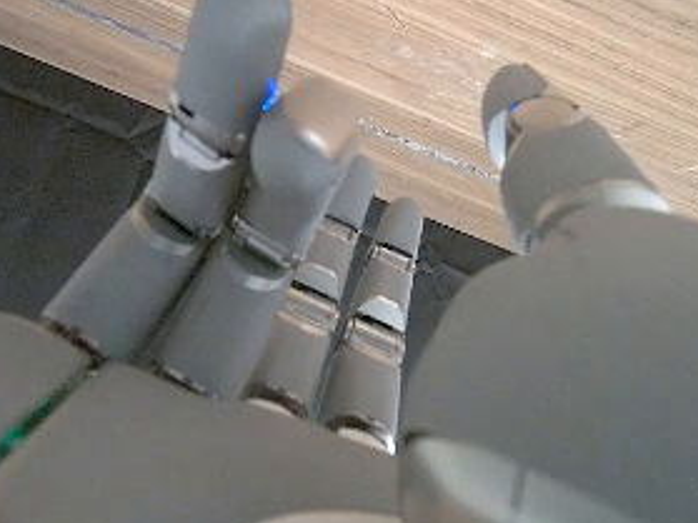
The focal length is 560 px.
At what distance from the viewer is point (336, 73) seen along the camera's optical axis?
0.417 m

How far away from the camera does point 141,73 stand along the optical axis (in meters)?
0.583

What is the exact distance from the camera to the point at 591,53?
0.288 m

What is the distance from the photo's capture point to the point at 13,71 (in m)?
0.689

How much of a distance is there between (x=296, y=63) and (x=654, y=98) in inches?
9.46

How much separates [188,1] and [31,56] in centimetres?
40.4

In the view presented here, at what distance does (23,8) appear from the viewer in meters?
0.517

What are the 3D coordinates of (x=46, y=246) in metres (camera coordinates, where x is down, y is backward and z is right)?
(-0.017, -0.686, -0.384)

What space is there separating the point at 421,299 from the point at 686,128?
47.6 centimetres

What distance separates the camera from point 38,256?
2.245 feet

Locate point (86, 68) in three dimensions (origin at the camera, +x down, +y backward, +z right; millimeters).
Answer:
(-207, -636, -307)

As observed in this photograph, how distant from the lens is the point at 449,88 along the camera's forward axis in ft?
1.247

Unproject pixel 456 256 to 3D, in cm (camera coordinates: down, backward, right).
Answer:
(-0.6, -78.7, 14.7)

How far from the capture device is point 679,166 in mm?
375

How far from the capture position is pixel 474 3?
11.07 inches
